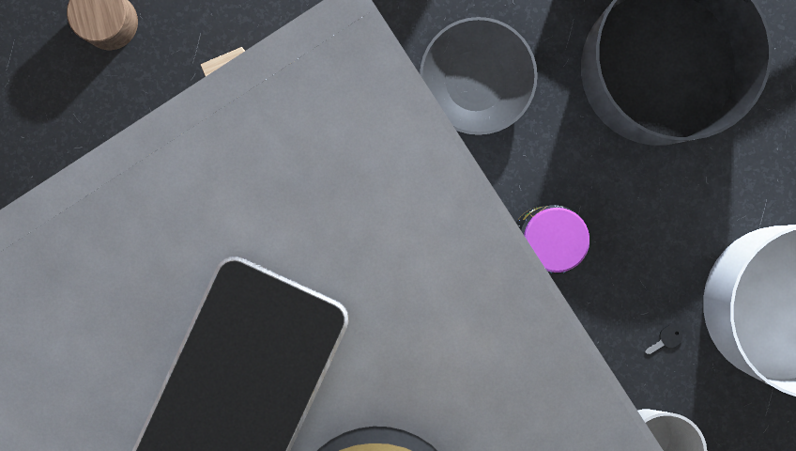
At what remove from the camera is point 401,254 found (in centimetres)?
50.7

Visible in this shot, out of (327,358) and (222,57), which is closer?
(327,358)

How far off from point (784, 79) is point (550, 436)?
27.61 inches

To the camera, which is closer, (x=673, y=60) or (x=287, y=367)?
(x=287, y=367)

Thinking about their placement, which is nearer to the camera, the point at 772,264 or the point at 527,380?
the point at 527,380

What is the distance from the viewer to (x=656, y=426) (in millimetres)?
1063

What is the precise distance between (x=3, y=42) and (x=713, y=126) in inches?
29.42

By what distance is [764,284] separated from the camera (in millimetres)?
1063

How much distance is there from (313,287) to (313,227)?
30mm

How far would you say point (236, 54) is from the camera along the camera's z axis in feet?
3.349

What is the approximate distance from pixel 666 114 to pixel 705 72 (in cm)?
6.0

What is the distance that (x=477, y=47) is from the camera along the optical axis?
1060mm

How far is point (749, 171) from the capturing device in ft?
3.499

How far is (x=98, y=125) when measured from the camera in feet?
3.499

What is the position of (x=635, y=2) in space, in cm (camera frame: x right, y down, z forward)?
(25.0, -23.5, 106.2)

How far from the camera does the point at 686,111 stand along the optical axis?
3.486 ft

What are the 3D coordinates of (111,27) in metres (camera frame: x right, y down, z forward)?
(-0.290, -0.200, 1.017)
